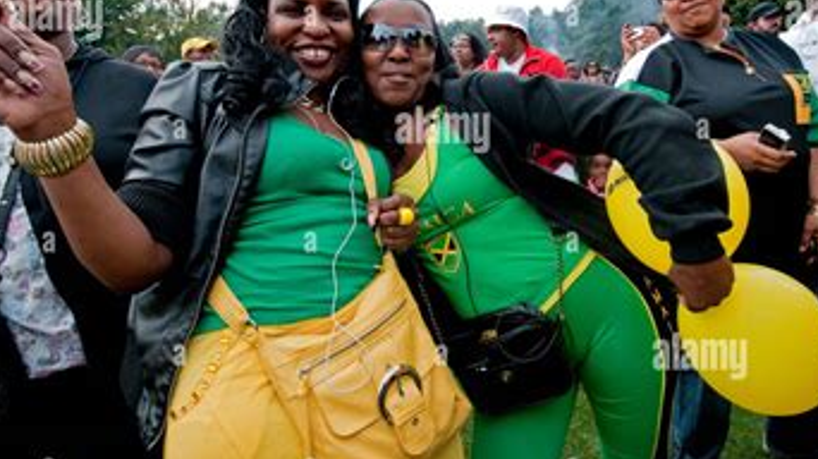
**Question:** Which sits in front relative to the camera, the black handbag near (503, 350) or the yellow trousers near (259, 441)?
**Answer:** the yellow trousers

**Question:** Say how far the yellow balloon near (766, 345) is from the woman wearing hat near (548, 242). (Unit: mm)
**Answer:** 451 mm

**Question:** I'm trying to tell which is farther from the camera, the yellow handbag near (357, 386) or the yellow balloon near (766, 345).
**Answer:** the yellow balloon

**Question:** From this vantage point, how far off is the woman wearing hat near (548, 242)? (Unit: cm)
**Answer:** 149.7 cm

